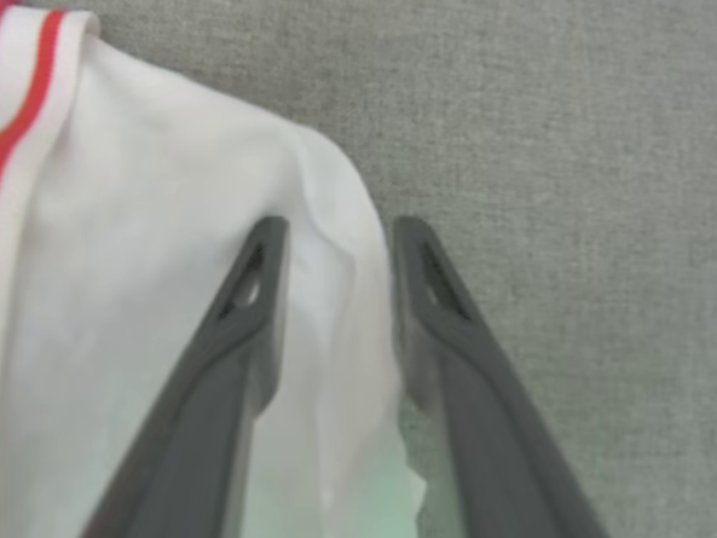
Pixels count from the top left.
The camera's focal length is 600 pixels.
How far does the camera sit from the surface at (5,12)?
Roughly 10.9 cm.
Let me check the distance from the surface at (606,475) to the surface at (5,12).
Roughly 18.1 cm.
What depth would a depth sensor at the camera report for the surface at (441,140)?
Roughly 14.9 cm.
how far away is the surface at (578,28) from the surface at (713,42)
Roughly 4.8 cm.
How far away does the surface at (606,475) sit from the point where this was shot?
Roughly 16.6 cm.
